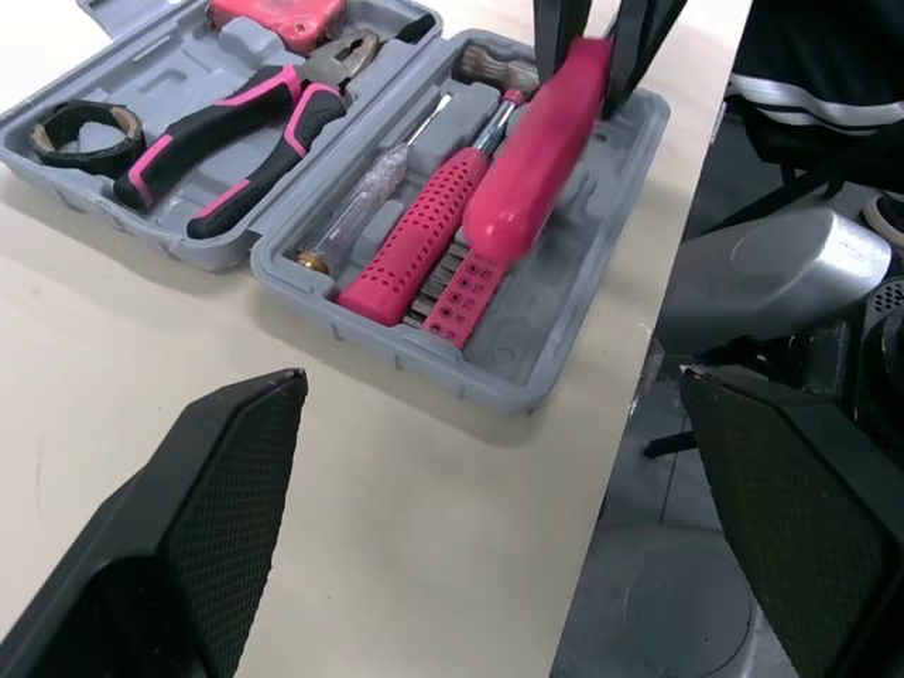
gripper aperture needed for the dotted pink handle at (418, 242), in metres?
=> My estimate is 0.022 metres.
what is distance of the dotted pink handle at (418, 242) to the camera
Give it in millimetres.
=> 215 millimetres.
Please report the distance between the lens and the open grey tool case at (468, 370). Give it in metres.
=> Approximately 0.185 metres.
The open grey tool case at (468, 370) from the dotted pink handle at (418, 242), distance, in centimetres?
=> My estimate is 6.0 centimetres.
